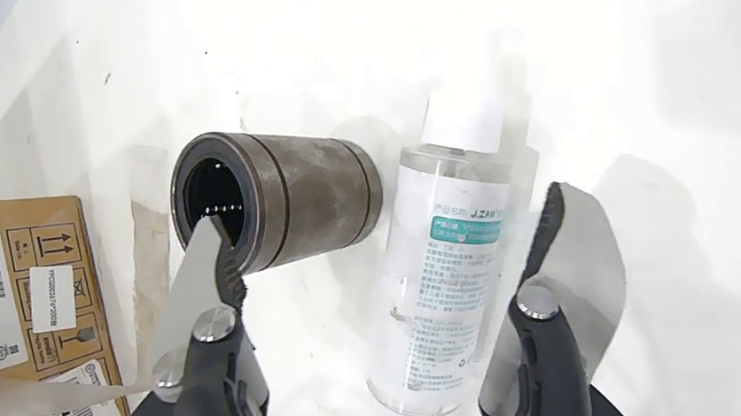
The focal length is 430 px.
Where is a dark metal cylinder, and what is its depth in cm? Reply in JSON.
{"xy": [300, 198], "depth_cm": 14.7}
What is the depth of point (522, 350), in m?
0.08
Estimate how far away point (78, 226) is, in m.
0.34
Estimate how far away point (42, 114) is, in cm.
38.2
